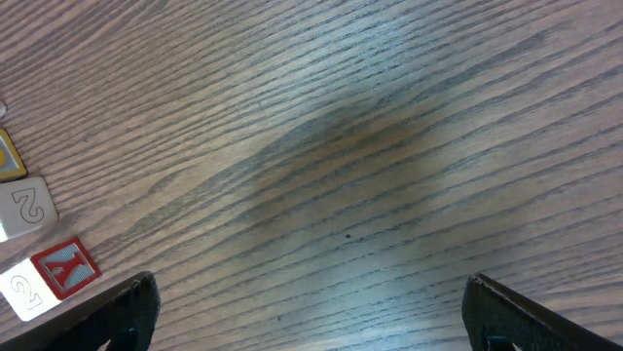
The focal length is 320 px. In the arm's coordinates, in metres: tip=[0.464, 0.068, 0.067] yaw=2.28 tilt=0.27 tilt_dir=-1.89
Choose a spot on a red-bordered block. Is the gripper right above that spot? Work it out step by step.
Red-bordered block: pixel (68, 269)
Where the gripper would land: (328, 213)
Error right in the image ≈ -0.149 m
Error up in the image ≈ -0.039 m
Image right, in the arm's axes = (cos(yaw), sin(yaw)) = (cos(2.28), sin(2.28)) = (-0.651, 0.759)
Image up, in the arm's axes = (-sin(yaw), cos(yaw)) = (-0.759, -0.651)
Move = error right × image right + error up × image up = -0.149 × (-0.651, 0.759) + (-0.039) × (-0.759, -0.651) = (0.127, -0.088) m
Goal = tip + move = (0.464, 0.068) + (0.127, -0.088) = (0.591, -0.020) m
Distance to move = √(0.127² + (-0.088)²) = 0.155 m
Lined up (within 0.02 m)? 0.155 ≥ 0.02, so no
